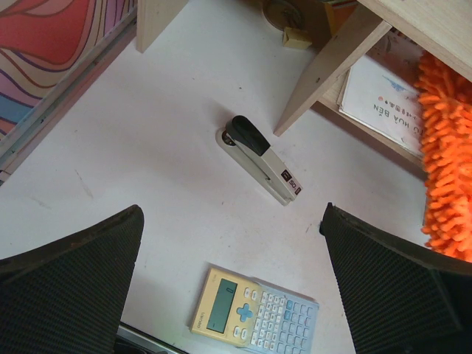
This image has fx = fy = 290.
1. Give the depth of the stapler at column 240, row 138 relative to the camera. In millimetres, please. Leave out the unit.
398
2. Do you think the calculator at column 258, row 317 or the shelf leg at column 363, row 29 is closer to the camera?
shelf leg
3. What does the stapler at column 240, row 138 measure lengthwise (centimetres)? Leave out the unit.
14.2
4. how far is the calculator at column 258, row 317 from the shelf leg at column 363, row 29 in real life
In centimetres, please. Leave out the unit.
35.8
